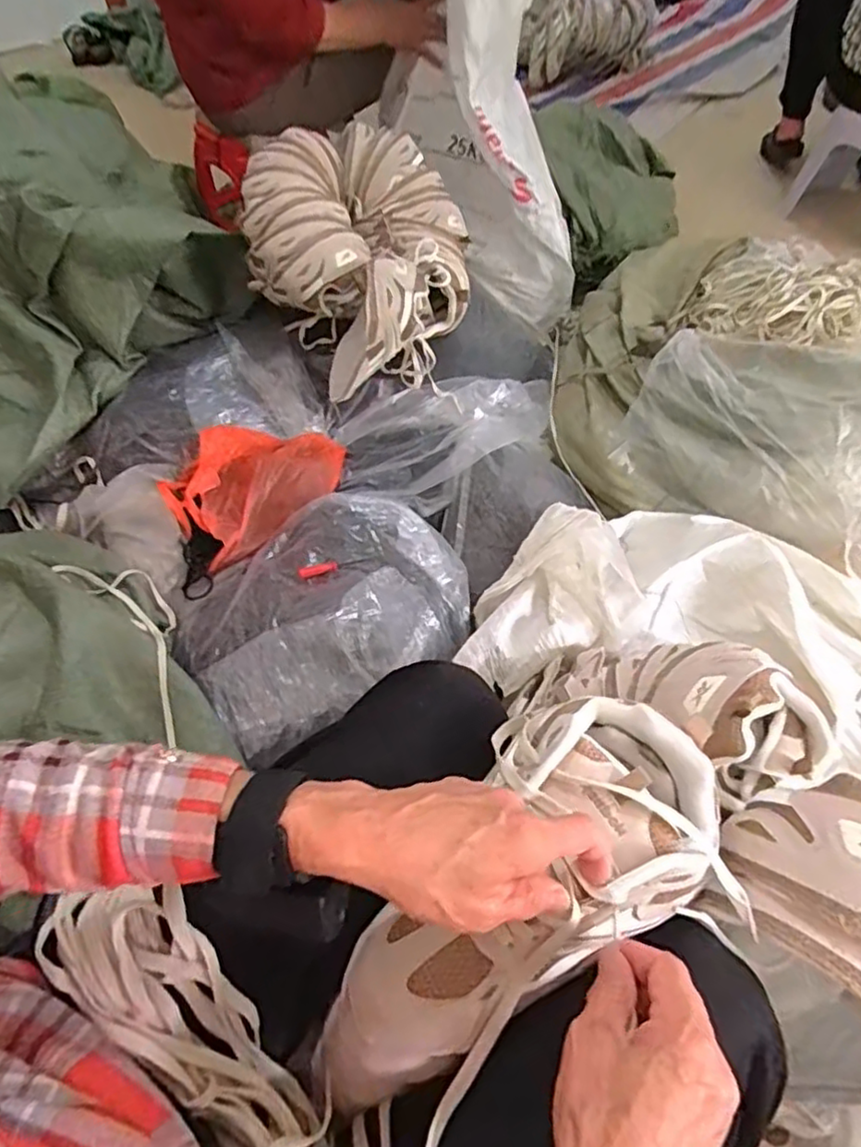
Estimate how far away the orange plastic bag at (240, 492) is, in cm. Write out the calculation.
Opposite edges: (186, 539), (322, 434)
Physical span ≈ 25.2 cm
Apparent span = √((322 − 186)² + (539 − 434)²) = 172 px
Focal length ≈ 650 px
Distance from the camera = focal length × physical span ÷ apparent span = 650 × 25.2 ÷ 172 = 95.2 cm
